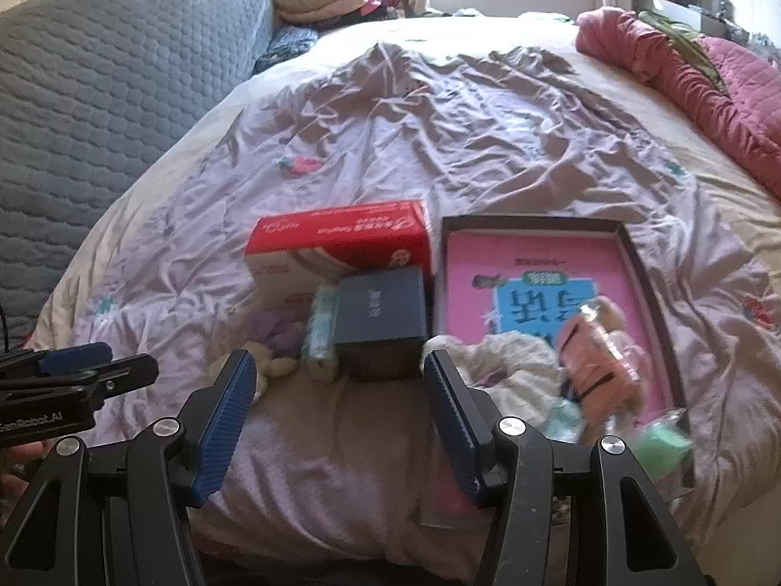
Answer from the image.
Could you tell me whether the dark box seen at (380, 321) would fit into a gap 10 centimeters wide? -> Yes
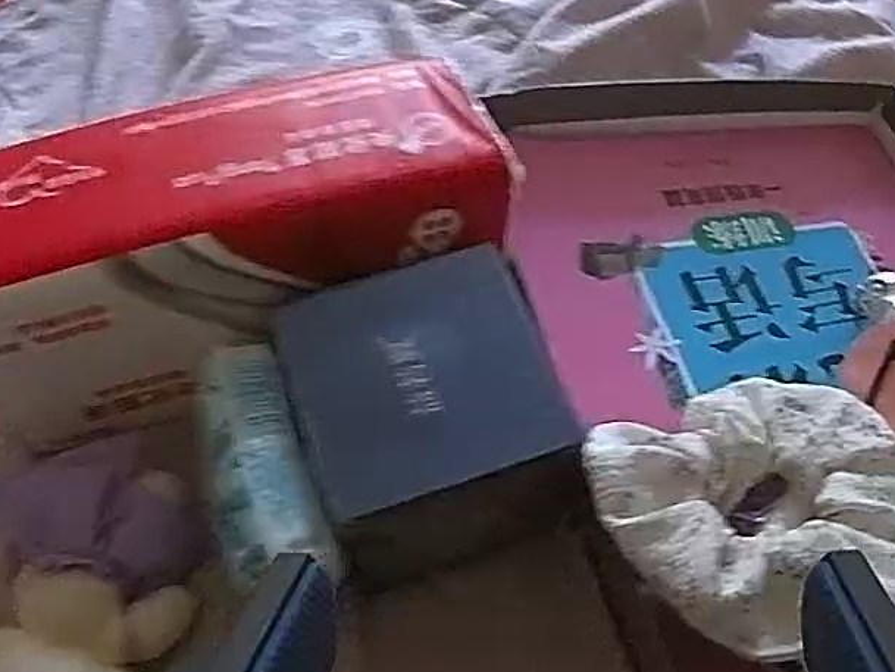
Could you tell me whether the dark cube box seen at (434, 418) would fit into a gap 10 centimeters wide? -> Yes
